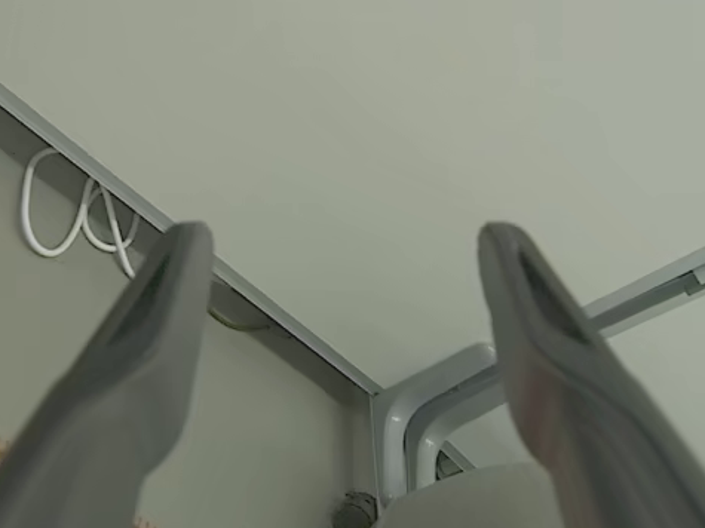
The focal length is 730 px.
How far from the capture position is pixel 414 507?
2.475 feet

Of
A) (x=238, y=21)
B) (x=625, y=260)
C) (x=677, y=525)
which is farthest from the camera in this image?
(x=625, y=260)

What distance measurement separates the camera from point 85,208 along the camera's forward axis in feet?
2.62

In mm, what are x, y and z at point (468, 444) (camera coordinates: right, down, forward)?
(165, 257, 1071)

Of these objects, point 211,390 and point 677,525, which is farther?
point 211,390

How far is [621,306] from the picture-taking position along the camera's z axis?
0.87 meters

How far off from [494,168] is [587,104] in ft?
0.36

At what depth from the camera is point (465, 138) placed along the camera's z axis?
71.1cm

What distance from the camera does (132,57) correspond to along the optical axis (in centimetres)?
65.3

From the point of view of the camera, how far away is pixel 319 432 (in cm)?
96.9

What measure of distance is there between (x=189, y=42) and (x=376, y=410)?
54.5 centimetres

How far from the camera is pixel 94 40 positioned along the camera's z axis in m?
0.64

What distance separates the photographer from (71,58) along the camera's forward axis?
0.66 meters

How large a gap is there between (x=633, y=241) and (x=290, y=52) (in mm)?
431

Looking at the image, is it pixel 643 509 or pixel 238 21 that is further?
pixel 238 21

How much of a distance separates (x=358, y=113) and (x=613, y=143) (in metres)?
0.26

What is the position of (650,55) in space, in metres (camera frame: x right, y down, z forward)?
(0.273, -0.192, 0.646)

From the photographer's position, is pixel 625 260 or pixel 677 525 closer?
pixel 677 525

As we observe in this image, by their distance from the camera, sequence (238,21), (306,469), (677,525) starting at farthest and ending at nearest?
(306,469)
(238,21)
(677,525)

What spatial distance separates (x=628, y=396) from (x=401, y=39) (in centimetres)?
60.9

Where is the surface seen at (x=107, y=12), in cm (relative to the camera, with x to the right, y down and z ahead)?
(-21.7, -22.3, 62.5)

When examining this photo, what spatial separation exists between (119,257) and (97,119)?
6.86 inches

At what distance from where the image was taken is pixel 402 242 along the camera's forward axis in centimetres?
80.4
